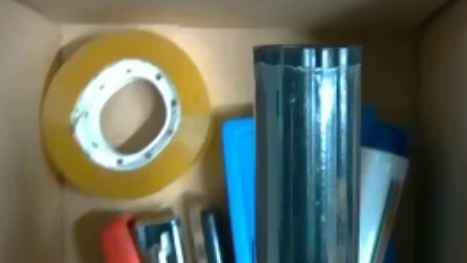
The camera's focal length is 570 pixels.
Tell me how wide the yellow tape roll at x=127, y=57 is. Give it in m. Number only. 0.057
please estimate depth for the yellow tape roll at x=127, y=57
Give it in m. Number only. 0.187
